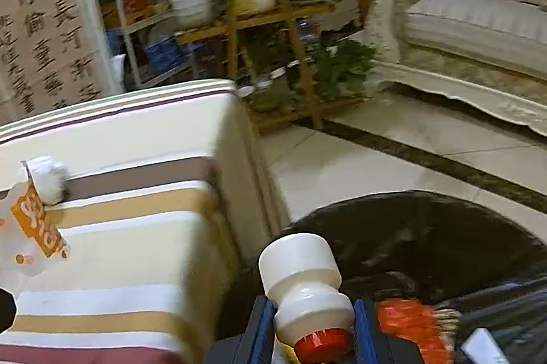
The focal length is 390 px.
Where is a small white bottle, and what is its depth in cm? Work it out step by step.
Location: (298, 268)
Opposite edges: (290, 234), (326, 361)
Size in pixels = sqrt((326 - 290)^2 + (361 - 234)^2) = 132 px
Real size: about 4.2 cm
Depth = focal length * real size / size in pixels = 390 * 4.2 / 132 = 12.4 cm
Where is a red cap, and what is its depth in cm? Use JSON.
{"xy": [326, 345], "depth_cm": 10.8}
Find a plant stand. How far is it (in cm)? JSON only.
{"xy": [287, 12], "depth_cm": 118.7}
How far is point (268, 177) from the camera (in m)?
0.484
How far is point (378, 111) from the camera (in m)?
1.600
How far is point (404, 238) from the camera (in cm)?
36.2
